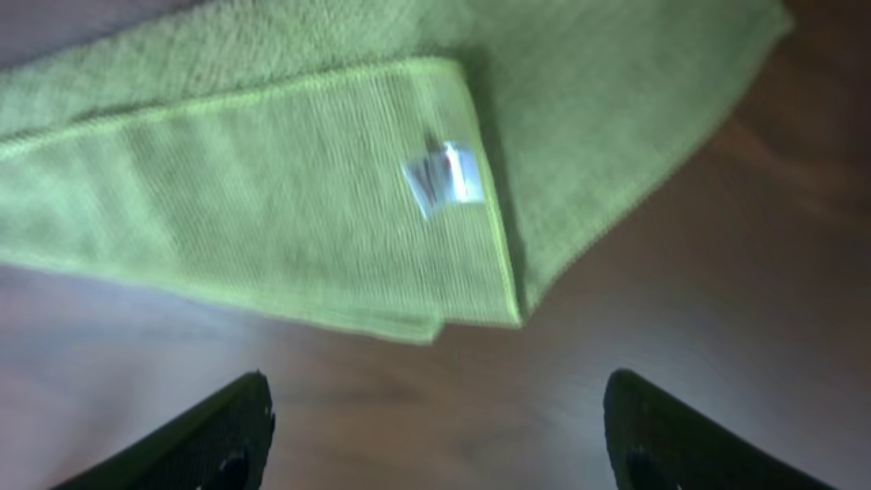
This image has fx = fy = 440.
Q1. What is the distance that the fingertips are from the cloth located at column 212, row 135, in meters?
A1. 0.134 meters.

